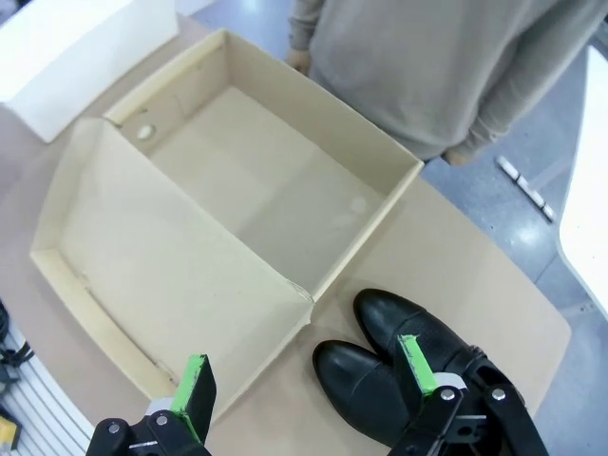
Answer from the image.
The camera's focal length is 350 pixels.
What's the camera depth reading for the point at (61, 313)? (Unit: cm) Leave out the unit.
42
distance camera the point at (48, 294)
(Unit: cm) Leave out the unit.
43
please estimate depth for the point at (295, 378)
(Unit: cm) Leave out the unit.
39
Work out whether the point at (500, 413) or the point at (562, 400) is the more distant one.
point at (562, 400)
